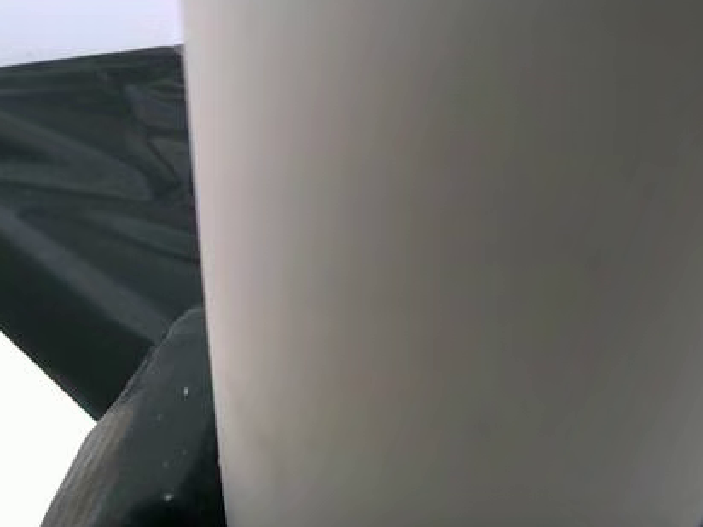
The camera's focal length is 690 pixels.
Roughly how far is the point at (328, 113) from the point at (159, 359) in the actual scene, in centimeters?
Answer:
3.9 cm
Which has more distance from the camera: the point at (511, 77) or the point at (159, 359)?
Answer:
the point at (159, 359)
dist the point at (166, 405) to the point at (533, 410), in centimeters?
Answer:
3.3 cm
